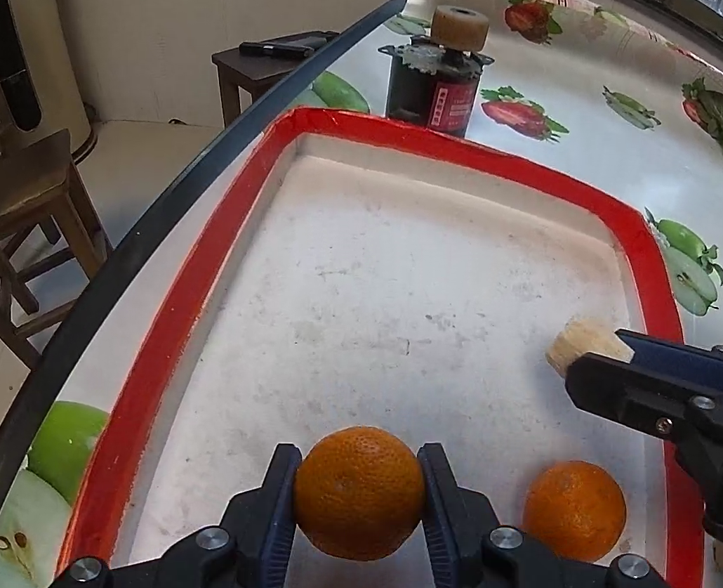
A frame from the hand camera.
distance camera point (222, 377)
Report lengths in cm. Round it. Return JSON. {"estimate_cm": 15}
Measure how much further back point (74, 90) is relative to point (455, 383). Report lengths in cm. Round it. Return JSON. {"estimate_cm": 120}
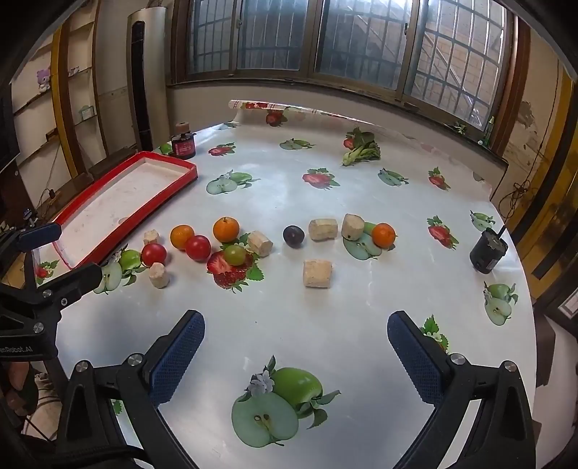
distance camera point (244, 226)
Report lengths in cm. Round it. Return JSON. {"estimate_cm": 31}
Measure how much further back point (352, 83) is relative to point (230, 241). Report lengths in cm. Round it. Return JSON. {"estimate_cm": 81}
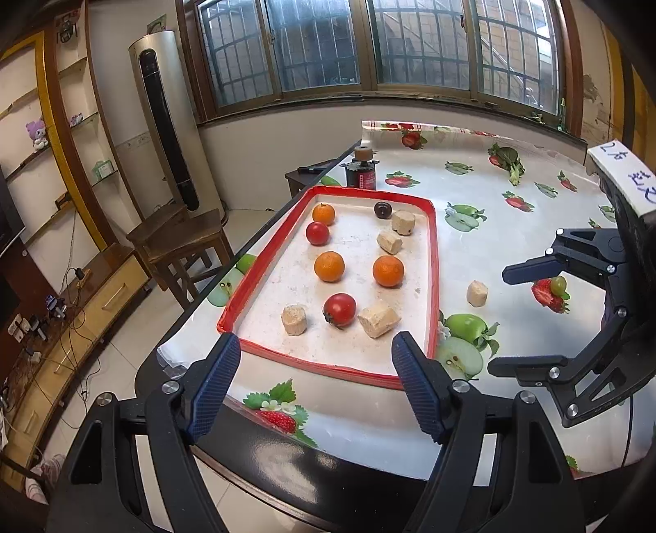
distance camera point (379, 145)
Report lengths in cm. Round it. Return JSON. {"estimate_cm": 66}
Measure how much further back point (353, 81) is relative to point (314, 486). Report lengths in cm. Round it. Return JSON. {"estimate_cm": 117}
